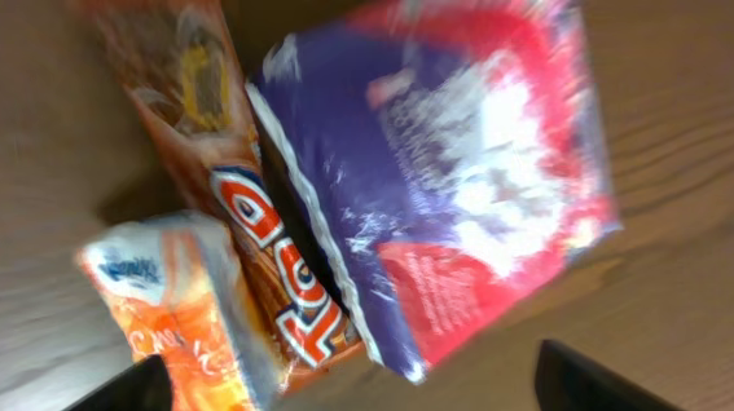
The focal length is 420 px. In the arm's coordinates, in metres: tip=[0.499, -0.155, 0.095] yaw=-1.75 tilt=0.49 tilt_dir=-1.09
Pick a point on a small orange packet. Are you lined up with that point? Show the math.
Small orange packet: pixel (159, 265)
Where the gripper would land: (265, 294)
Error right in the picture ≈ -0.037 m
Error up in the picture ≈ 0.016 m
Picture right, in the arm's axes = (cos(yaw), sin(yaw)) = (cos(-1.75), sin(-1.75)) = (-0.178, -0.984)
Picture up, in the arm's axes = (-sin(yaw), cos(yaw)) = (0.984, -0.178)
Move = error right × picture right + error up × picture up = -0.037 × (-0.178, -0.984) + 0.016 × (0.984, -0.178) = (0.022, 0.034) m
Goal = tip + move = (0.499, -0.155) + (0.022, 0.034) = (0.521, -0.121) m
Distance to move = √(0.022² + 0.034²) = 0.040 m
Lined up (within 0.02 m)? 0.040 ≥ 0.02, so no
